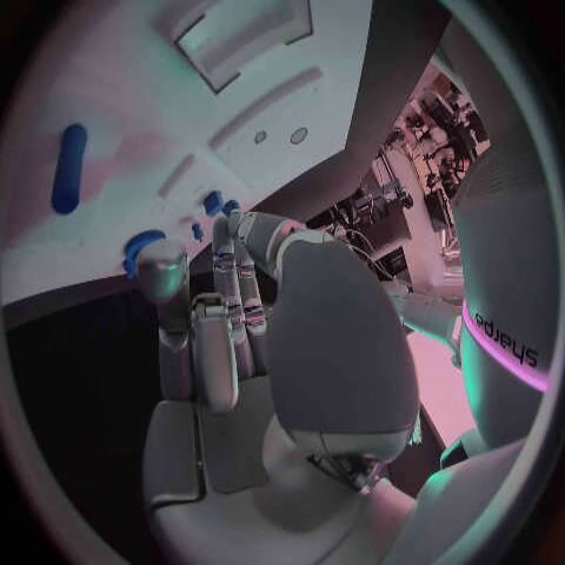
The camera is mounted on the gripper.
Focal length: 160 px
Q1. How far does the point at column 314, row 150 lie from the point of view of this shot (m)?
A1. 0.201m.

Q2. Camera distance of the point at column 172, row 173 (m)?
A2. 0.116m.

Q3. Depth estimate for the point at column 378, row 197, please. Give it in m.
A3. 1.245m.

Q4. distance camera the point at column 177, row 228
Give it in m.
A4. 0.199m.

